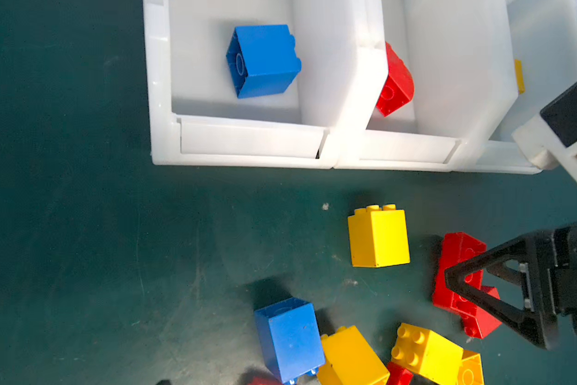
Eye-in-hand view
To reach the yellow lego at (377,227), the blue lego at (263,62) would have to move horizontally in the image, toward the right.
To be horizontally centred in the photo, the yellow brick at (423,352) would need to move left.
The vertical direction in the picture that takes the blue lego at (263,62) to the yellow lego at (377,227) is down.
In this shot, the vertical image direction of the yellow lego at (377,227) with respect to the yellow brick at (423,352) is up.
